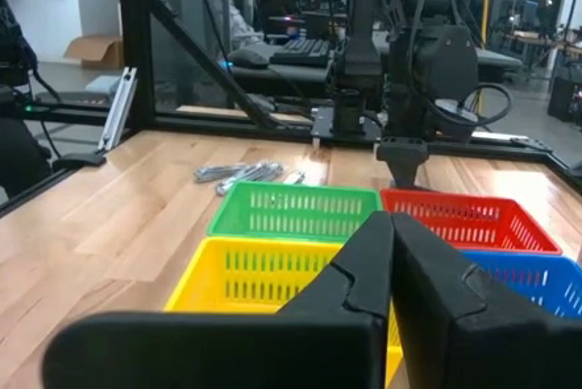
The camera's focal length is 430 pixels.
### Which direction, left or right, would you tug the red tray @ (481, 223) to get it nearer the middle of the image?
Left

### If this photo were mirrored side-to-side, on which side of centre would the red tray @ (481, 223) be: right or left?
Left

